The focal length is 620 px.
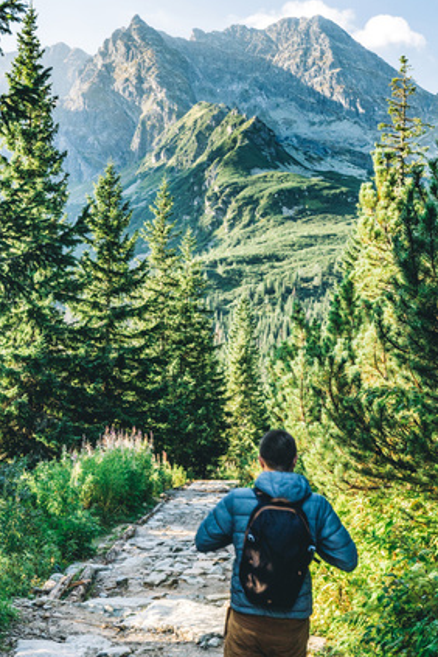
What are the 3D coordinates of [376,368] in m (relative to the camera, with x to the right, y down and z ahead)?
(1.86, 0.48, 7.29)

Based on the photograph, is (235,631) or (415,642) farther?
(415,642)

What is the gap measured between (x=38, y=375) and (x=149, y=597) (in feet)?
39.4

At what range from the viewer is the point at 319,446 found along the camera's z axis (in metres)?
7.38

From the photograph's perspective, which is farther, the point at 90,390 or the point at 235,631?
the point at 90,390

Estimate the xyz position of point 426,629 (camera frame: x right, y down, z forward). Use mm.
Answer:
(1532, 2227, 4481)

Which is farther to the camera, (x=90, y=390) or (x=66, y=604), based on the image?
(x=90, y=390)

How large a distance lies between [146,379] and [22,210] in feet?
50.2

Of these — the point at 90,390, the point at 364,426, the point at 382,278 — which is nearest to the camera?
the point at 364,426

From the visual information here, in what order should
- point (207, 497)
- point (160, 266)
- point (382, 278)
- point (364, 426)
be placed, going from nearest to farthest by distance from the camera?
point (364, 426) → point (382, 278) → point (207, 497) → point (160, 266)

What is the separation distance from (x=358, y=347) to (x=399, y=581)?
3109 mm

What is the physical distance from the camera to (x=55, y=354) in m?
20.2

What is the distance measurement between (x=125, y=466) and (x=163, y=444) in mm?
11654

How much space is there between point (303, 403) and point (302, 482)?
6724mm

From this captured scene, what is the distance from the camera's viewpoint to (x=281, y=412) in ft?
42.4

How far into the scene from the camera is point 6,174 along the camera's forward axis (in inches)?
748

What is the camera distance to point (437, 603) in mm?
4718

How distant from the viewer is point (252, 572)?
139 inches

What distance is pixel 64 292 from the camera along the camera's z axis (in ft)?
66.9

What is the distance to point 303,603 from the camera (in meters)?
3.60

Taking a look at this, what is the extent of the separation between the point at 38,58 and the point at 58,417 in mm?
11436

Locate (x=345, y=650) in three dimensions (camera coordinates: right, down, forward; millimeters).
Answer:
(1215, 3086, 5818)

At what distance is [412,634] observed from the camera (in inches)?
191
